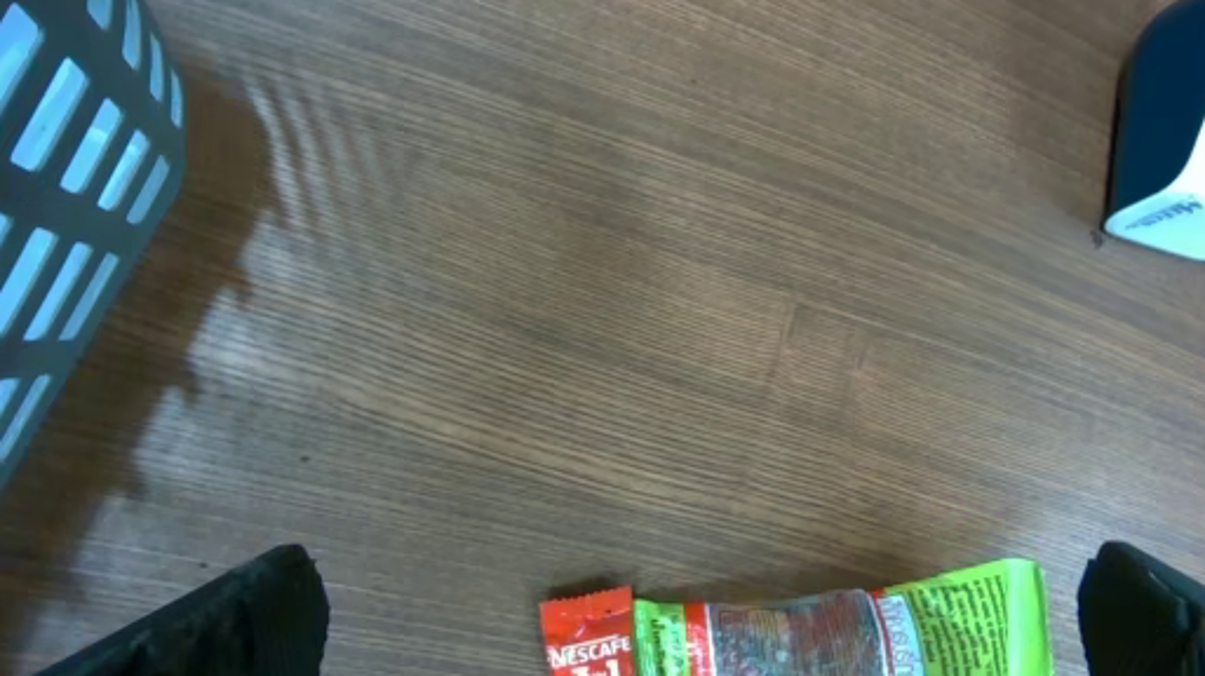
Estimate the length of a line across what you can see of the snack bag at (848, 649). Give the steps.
Actual size ≈ 16.3 cm
Edges: (637, 649), (1048, 649)
Size in the image = 1048 - 637 = 411 px
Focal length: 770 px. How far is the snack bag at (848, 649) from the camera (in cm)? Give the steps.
Depth = focal length * actual size / size in the image = 770 * 16.3 / 411 = 30.5 cm
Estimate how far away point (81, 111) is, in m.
0.192
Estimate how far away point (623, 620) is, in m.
0.288
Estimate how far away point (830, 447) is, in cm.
32.9
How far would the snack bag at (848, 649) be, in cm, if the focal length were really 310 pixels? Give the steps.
Depth = focal length * actual size / size in the image = 310 * 16.3 / 411 = 12.3 cm
